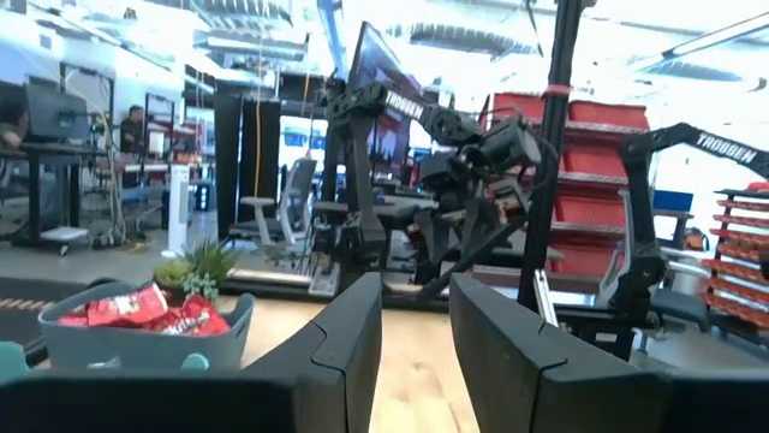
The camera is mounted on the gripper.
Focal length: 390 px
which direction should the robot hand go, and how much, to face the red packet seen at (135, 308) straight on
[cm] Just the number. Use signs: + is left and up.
[29, -18]
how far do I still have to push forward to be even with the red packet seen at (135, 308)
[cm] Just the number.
27
